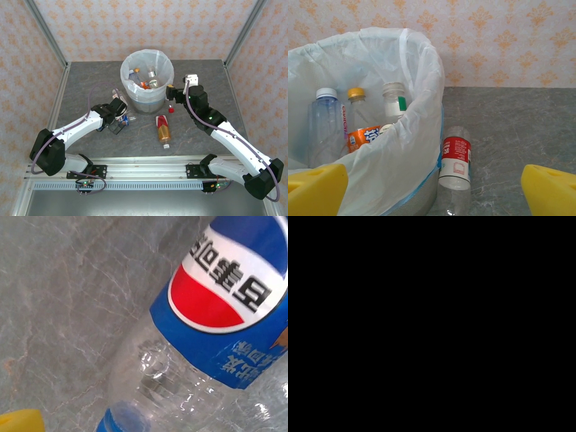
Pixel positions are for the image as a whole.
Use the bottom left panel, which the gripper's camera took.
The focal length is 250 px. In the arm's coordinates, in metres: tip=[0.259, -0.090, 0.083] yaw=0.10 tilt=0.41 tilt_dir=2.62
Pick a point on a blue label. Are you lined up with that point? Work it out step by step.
Blue label: at (242, 284)
Spot straight below the gripper: (181, 396)
Gap right in the image ≈ 0.024 m
Gap up in the image ≈ 0.050 m
Image right, in the arm's axes = (cos(yaw), sin(yaw)) = (cos(0.10), sin(0.10)) = (0.995, 0.100)
Image up, in the arm's axes = (-sin(yaw), cos(yaw)) = (-0.100, 0.995)
Move = gap right * image right + gap up * image up = 0.024 * (0.995, 0.100) + 0.050 * (-0.100, 0.995) = (0.019, 0.052) m
Goal = tip + move = (0.259, -0.090) + (0.019, 0.052) = (0.278, -0.038) m
Length of the move = sqrt(0.019^2 + 0.052^2) = 0.055 m
Lined up (within 0.02 m)? 0.055 >= 0.02, so no
